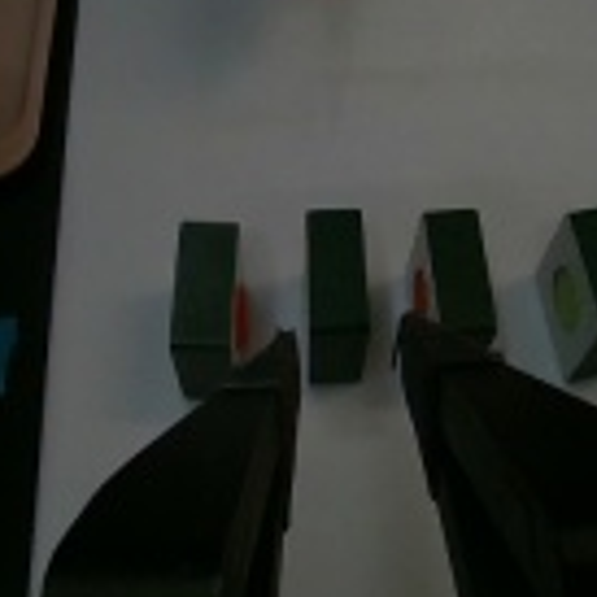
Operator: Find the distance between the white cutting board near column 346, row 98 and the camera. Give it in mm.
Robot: Approximately 284 millimeters.
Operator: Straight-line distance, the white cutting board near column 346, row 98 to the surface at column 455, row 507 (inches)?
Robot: I'd say 7.5 inches.
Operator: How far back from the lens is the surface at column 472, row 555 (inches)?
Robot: About 4.4 inches from the camera.
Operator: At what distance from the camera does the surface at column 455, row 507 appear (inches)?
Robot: About 4.6 inches from the camera.
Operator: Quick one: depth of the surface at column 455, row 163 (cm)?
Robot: The surface at column 455, row 163 sits about 27.1 centimeters away.
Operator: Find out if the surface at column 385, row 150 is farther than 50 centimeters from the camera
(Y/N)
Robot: N
